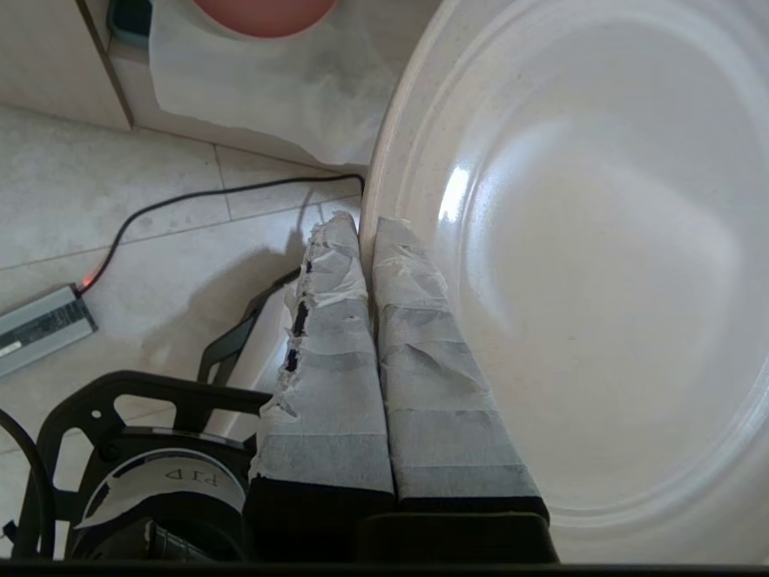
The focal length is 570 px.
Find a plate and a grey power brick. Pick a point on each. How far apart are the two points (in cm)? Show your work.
Plate: at (623, 168), depth ≈ 17.0 cm
Grey power brick: at (31, 331), depth ≈ 103.6 cm
Offset across the image ≈ 63.3 cm
Depth offset = 103.6 - 17.0 = 86.6 cm
Distance = sqrt(offset across the image^2 + depth offset^2) = sqrt(63.3^2 + 86.6^2) = 107.3 cm
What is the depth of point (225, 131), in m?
0.976
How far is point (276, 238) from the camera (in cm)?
116.7
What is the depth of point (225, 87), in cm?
71.3
